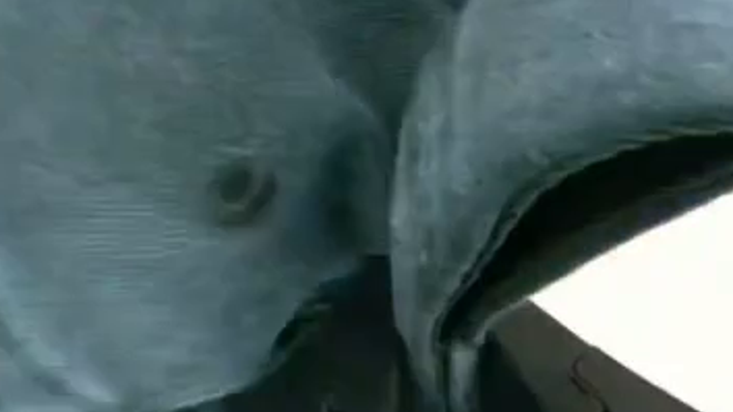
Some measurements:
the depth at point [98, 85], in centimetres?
10.0
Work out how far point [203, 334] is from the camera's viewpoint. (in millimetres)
123
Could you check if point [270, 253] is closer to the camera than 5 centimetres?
no
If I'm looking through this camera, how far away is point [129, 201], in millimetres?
110
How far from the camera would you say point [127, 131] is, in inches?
4.1
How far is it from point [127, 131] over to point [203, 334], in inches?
1.6
